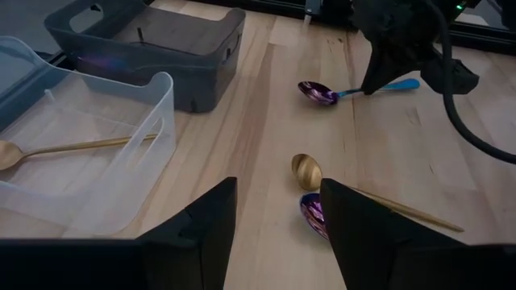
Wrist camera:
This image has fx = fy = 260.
> To approach the gold spoon seen at (13,155) from its side facing toward the gripper, should you come in from the left or right, in the camera's view?
a. right b. left
a.
> Pick true or false: the iridescent purple spoon seen at (309,201) is to the left of the gold spoon seen at (13,155).
a. false b. true
a.
